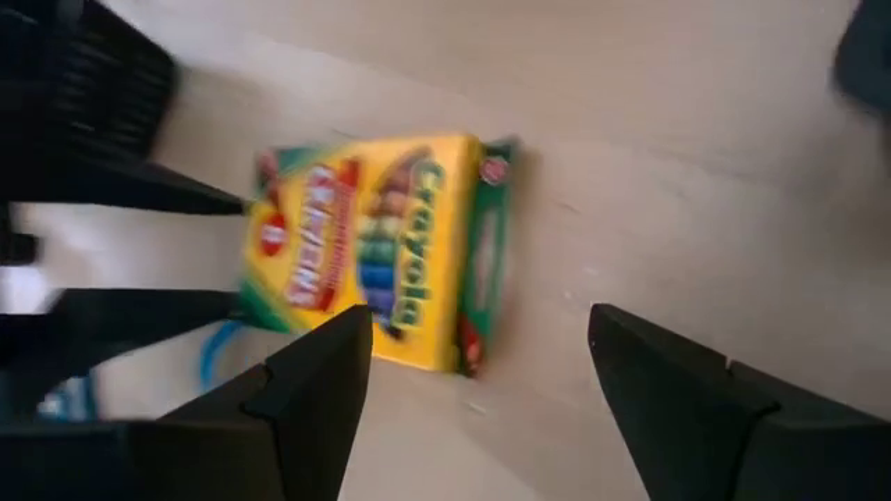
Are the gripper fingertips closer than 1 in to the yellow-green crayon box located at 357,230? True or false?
False
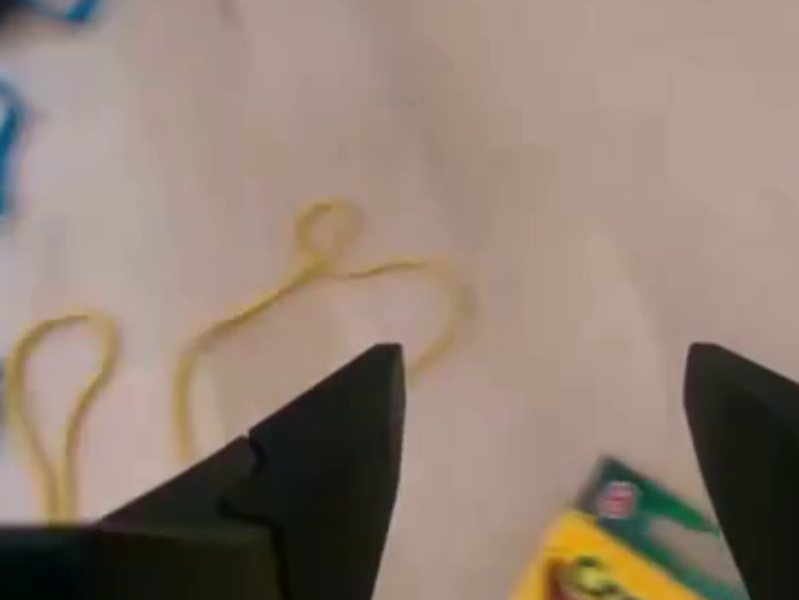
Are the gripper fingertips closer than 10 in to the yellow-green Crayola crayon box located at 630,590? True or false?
True
